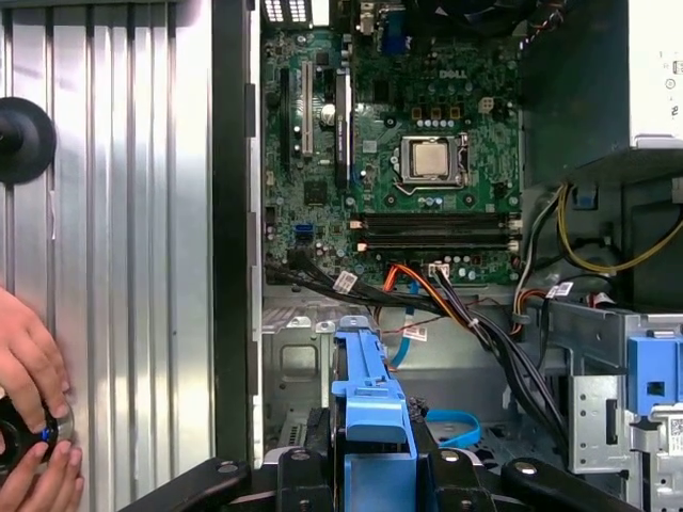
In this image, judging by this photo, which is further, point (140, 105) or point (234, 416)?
point (140, 105)

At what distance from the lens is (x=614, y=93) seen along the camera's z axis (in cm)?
27.9

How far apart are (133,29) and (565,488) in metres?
0.49

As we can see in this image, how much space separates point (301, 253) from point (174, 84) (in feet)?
0.73

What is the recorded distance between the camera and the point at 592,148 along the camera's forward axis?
302 millimetres

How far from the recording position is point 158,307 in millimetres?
415

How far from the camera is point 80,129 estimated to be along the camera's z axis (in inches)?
16.24

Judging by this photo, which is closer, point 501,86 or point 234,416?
point 234,416

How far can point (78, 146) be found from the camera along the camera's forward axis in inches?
16.24

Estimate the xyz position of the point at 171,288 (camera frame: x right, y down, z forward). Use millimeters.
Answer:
(-166, 26, 416)

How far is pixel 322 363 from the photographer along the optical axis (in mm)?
415

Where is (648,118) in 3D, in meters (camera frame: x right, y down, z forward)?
(0.194, -0.090, 0.263)

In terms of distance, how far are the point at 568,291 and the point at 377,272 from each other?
160 millimetres

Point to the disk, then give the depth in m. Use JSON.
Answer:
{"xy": [374, 400], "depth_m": 0.135}

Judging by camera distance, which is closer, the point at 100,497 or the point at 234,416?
the point at 234,416

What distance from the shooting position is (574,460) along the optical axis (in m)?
0.26

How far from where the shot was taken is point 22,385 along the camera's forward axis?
0.36 metres

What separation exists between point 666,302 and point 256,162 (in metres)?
0.36
